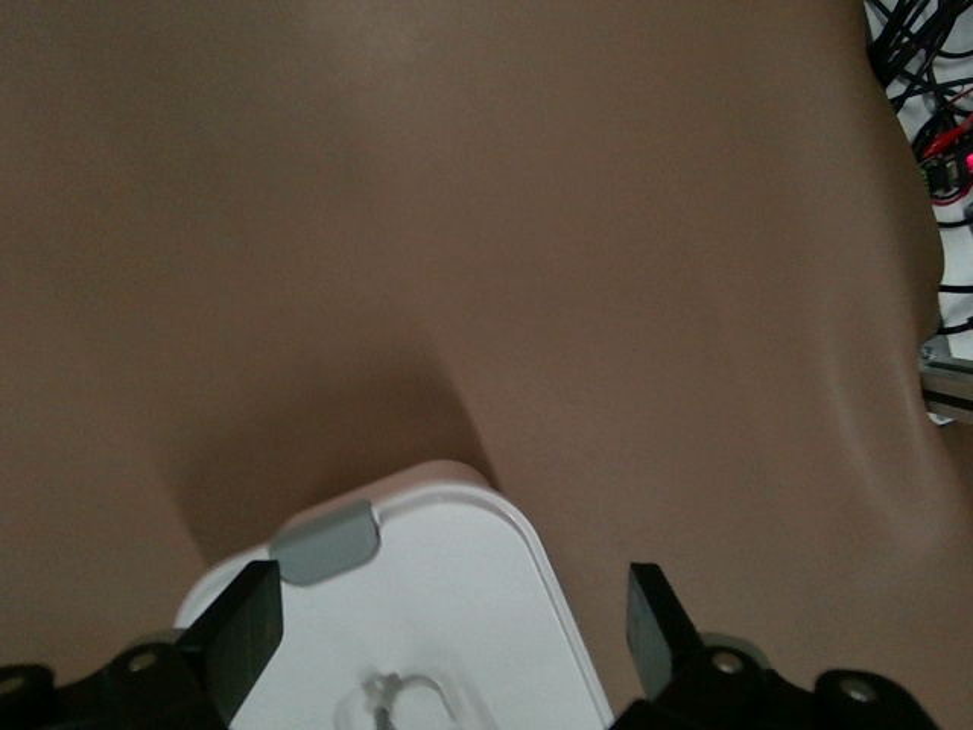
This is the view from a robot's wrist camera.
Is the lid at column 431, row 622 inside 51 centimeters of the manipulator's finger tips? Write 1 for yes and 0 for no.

1

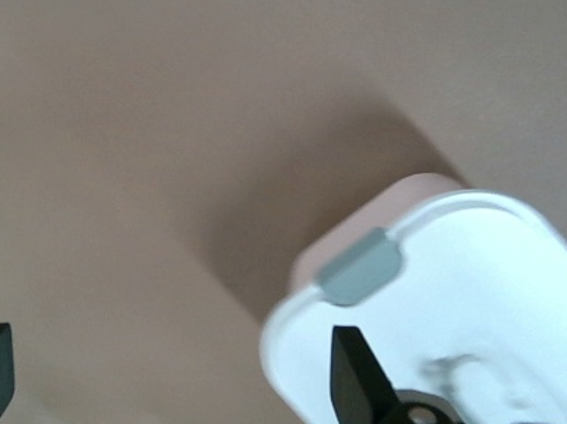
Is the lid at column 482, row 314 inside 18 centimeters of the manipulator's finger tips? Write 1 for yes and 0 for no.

0

